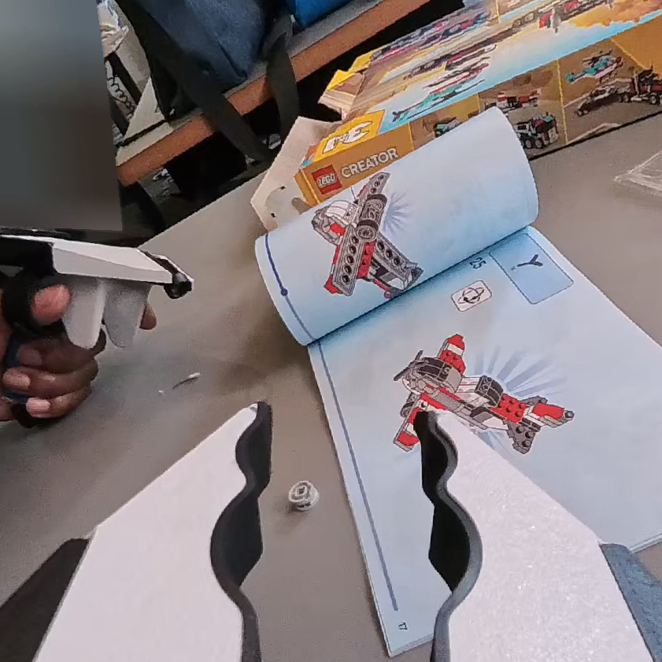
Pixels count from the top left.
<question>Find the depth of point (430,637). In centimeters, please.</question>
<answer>Depth: 17.6 cm.</answer>
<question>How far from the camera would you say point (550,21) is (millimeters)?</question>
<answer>Roughly 410 mm.</answer>
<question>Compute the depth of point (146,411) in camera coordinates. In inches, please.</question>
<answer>About 14.9 in from the camera.</answer>
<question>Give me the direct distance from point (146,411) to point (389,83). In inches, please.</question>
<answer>About 10.8 in apart.</answer>
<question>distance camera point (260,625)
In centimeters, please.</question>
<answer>Looks like 20.9 cm.</answer>
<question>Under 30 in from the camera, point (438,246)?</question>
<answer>Yes</answer>
